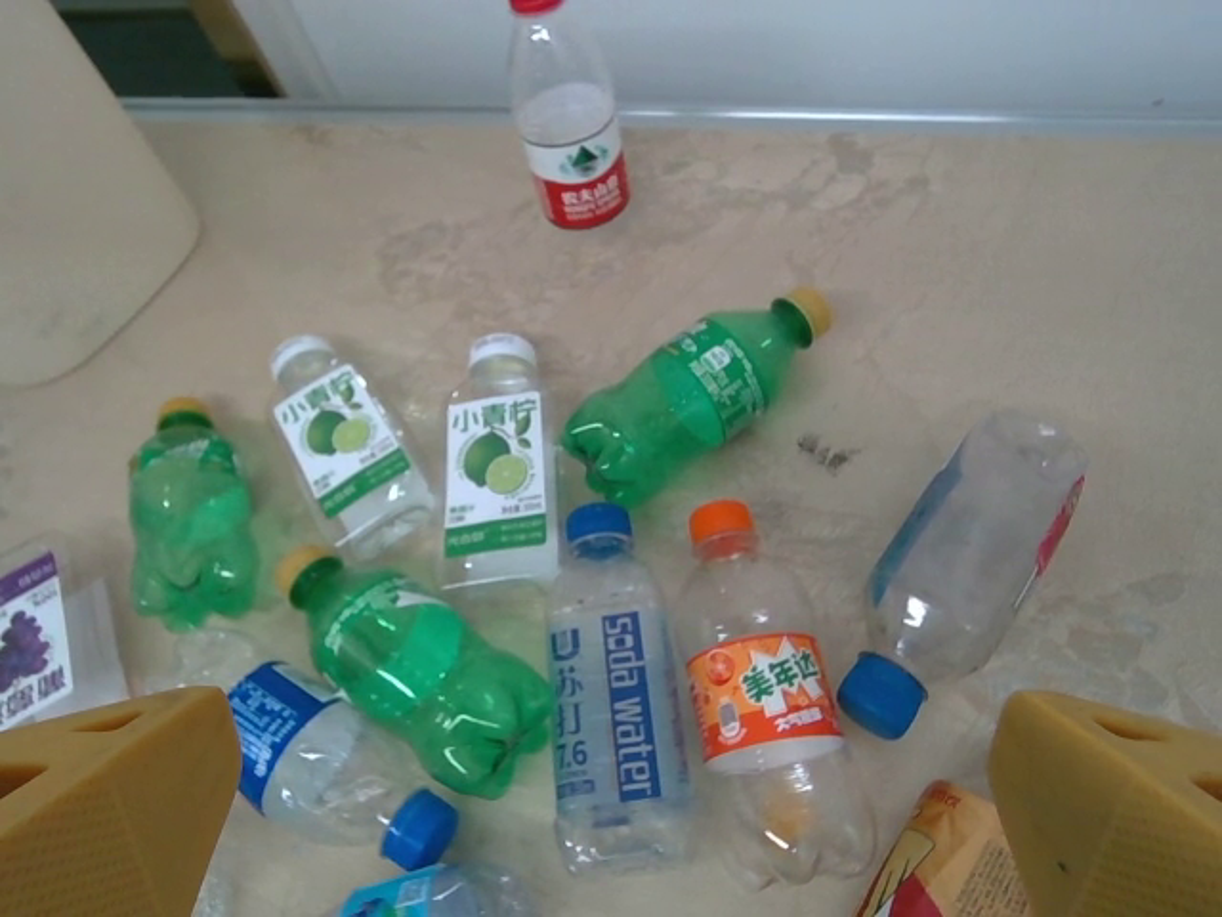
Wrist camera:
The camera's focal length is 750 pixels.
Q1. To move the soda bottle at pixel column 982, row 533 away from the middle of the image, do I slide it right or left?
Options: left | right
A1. right

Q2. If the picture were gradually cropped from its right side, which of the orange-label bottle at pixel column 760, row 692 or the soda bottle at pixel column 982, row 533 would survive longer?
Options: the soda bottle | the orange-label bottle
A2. the orange-label bottle

